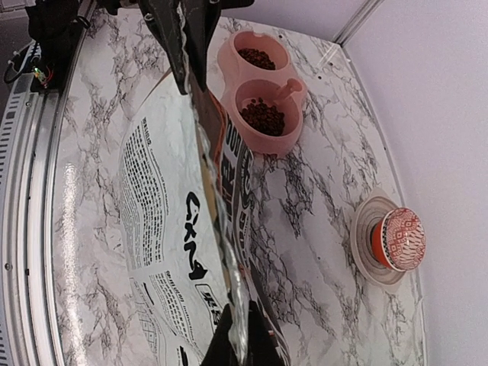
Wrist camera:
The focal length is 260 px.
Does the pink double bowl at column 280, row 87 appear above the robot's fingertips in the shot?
Yes.
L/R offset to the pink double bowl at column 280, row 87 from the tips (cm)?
Best guess: 8.2 centimetres to the right.
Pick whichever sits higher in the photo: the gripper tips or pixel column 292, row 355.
In the photo, the gripper tips appear higher than pixel column 292, row 355.
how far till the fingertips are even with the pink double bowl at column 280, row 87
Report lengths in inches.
Roughly 17.3 inches.
